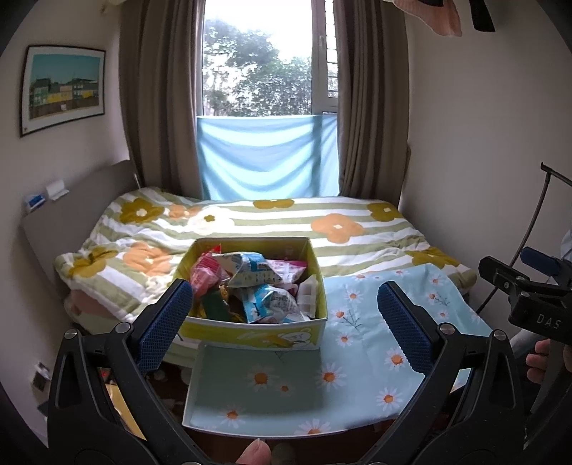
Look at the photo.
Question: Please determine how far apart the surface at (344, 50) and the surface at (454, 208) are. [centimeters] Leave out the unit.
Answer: 119.0

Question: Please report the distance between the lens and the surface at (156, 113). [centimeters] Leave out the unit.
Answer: 110.8

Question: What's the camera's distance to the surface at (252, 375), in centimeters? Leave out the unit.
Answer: 31.3

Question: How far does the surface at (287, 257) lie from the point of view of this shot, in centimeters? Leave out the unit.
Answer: 51.0

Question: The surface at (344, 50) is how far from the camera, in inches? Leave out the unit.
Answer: 43.6

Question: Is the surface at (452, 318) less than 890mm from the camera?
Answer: Yes

